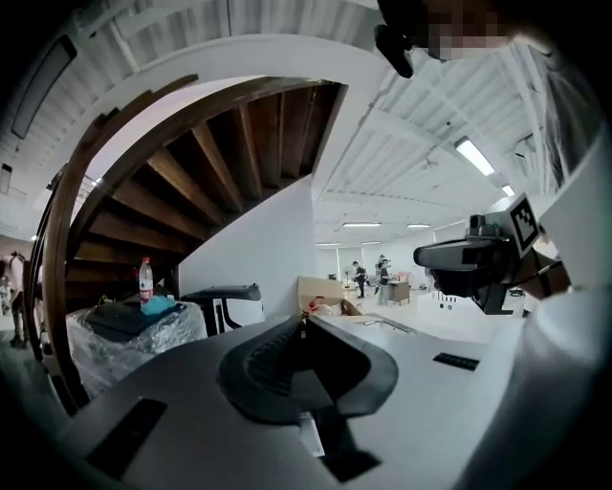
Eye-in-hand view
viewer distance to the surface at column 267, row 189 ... 1.67 meters
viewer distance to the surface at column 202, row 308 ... 0.94 meters
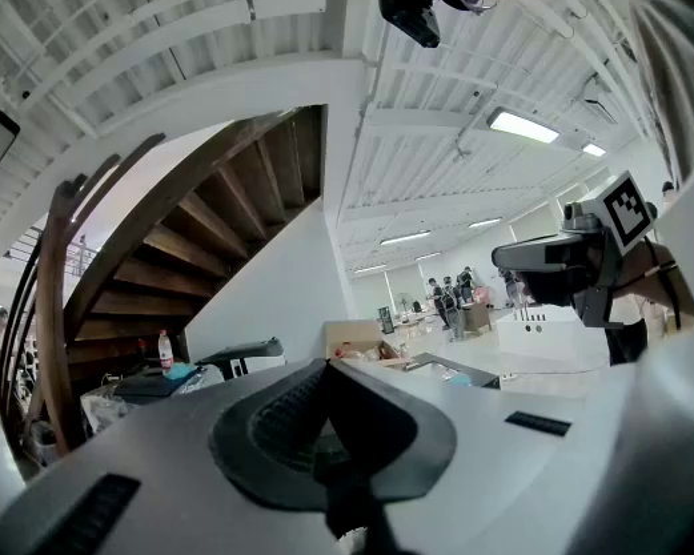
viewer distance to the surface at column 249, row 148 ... 0.92 meters
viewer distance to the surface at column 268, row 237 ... 1.92 meters
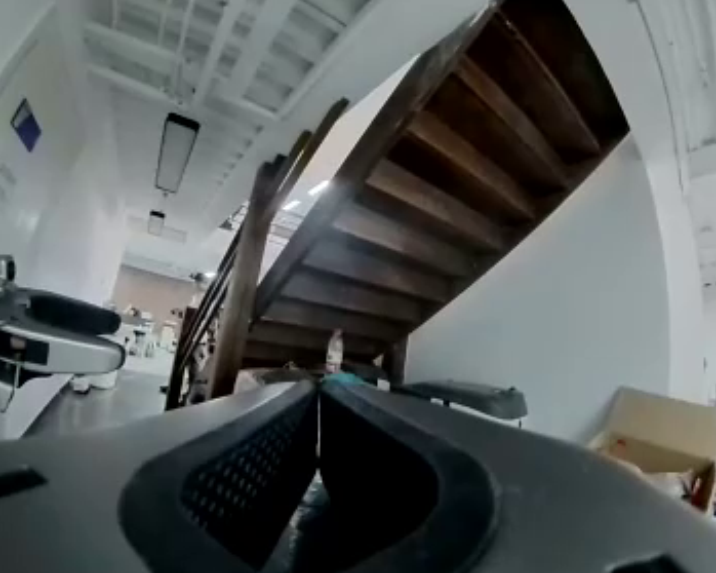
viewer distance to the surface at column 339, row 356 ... 1.32 meters
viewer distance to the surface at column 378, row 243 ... 1.56 meters
